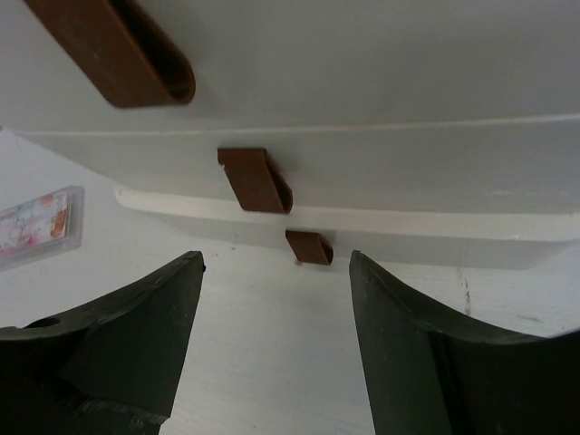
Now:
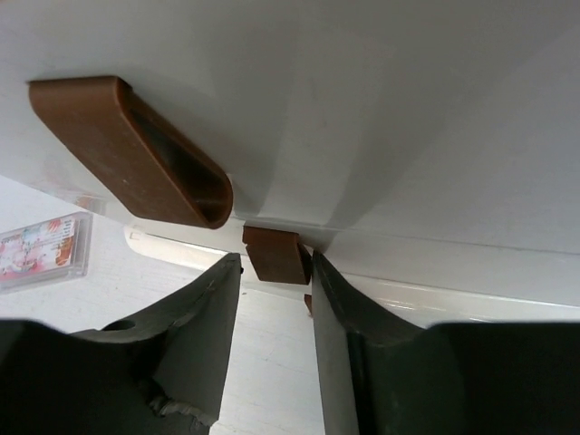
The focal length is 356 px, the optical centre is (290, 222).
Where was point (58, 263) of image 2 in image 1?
[53, 235]
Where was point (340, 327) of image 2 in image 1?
on the gripper
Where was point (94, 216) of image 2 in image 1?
[85, 187]
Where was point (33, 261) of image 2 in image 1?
[29, 236]
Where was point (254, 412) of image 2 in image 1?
[249, 358]
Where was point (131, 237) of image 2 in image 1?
[121, 194]
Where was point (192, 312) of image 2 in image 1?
on the gripper
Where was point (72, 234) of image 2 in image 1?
[64, 207]
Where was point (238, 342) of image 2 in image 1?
[231, 294]
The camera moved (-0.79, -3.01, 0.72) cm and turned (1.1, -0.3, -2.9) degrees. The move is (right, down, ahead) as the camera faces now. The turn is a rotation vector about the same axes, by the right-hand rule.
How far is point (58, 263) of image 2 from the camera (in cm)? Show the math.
Match in image 1: (53, 235)
Lens distortion: small
Without the rotation = (53, 235) rotated by (-1.1, 0.3, 2.9) degrees = (55, 230)
Disparity in y = 230 − 263 = -33 px
Pixels from centre = 230 − 222 = 8 px
Depth = (focal length × move down − pixels from centre × move ahead) ÷ disparity = (356 × (-3.01) − 8 × 0.72) ÷ (-33) = (-1071.56 − 5.76) ÷ (-33) = -1077.32 ÷ (-33) = 32.6 cm
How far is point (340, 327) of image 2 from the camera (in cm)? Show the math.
Match in image 1: it moves with the camera, so can't triangulate
Estimated depth ≈ 7.5 cm
